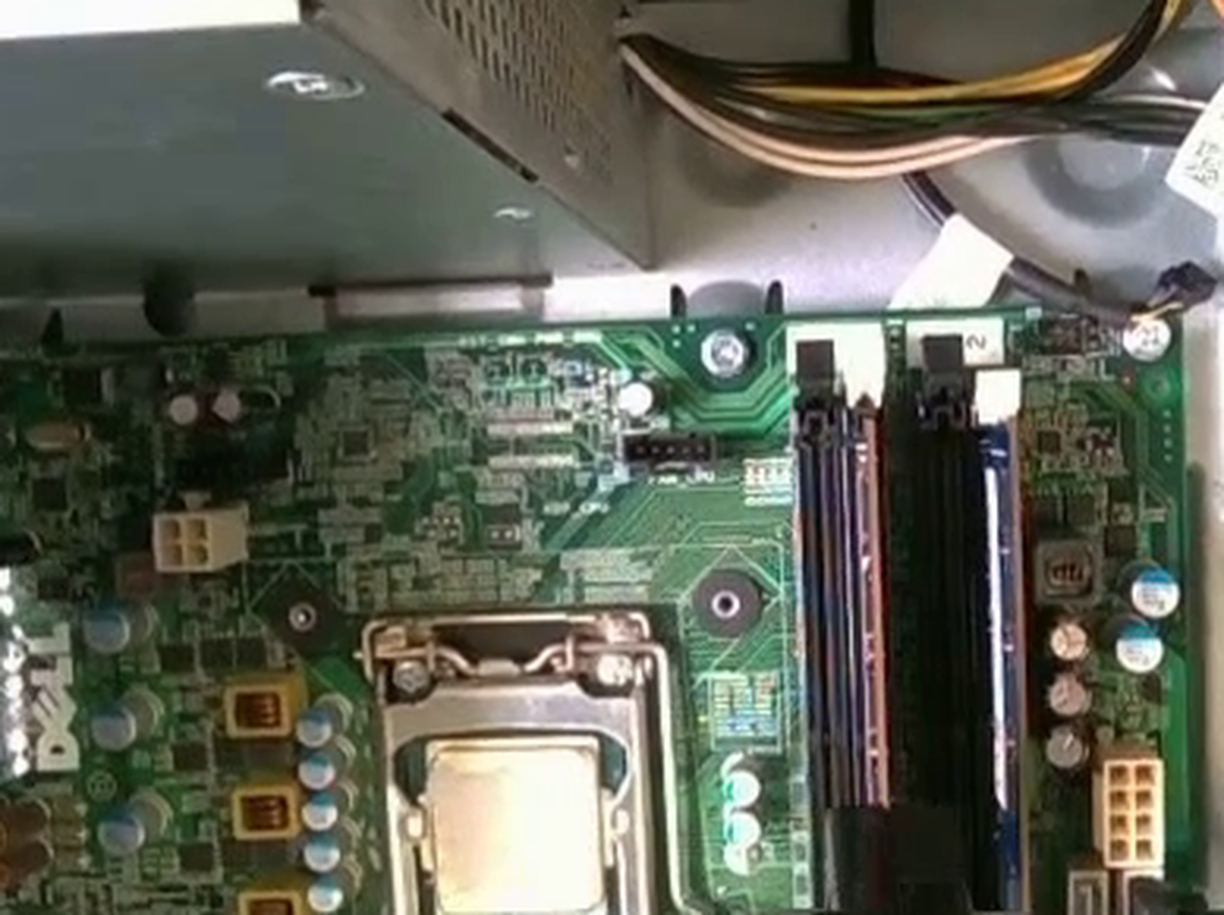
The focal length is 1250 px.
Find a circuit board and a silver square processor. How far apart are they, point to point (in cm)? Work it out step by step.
Circuit board: pixel (155, 636), depth ≈ 22.0 cm
Silver square processor: pixel (514, 803), depth ≈ 21.5 cm
Offset in the image plane ≈ 7.1 cm
Depth offset = 22.0 - 21.5 = 0.5 cm
Distance = sqrt(offset in the image plane^2 + depth offset^2) = sqrt(7.1^2 + 0.5^2) = 7.1 cm
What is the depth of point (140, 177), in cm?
11.8
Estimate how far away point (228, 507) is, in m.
0.214
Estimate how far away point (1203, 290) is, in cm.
21.1
